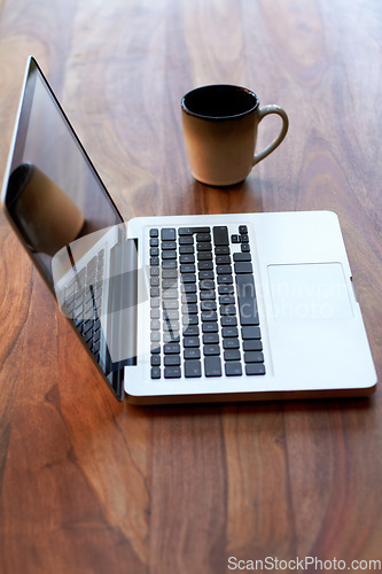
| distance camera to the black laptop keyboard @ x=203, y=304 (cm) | 105 |
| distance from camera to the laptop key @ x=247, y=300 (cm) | 105 |
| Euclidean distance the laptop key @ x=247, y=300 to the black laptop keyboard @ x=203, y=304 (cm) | 6 |
